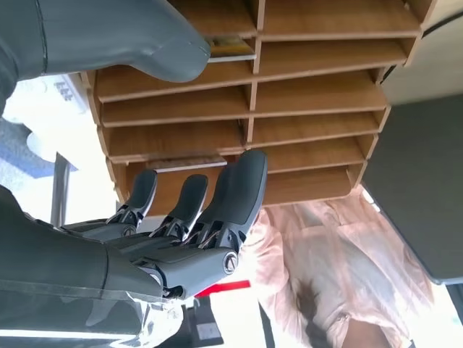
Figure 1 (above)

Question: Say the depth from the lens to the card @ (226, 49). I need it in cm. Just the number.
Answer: 16.7

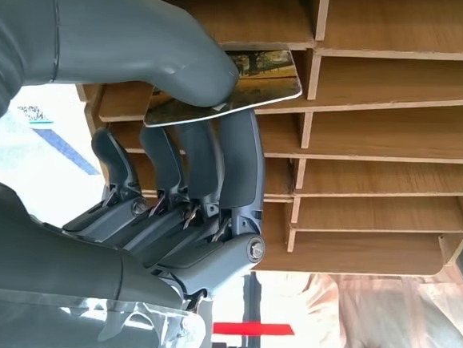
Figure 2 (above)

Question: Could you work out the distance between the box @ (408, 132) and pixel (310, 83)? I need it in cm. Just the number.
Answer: 6.4

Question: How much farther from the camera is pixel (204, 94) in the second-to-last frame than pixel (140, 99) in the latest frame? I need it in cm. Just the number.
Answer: 5.3

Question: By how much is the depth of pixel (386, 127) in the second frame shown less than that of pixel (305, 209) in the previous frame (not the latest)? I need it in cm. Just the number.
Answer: 66.1

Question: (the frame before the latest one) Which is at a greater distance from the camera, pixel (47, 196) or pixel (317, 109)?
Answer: pixel (47, 196)

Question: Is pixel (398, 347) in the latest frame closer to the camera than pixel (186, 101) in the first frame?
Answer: no

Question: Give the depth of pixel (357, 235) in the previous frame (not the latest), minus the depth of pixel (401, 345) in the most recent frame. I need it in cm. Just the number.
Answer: 14.8

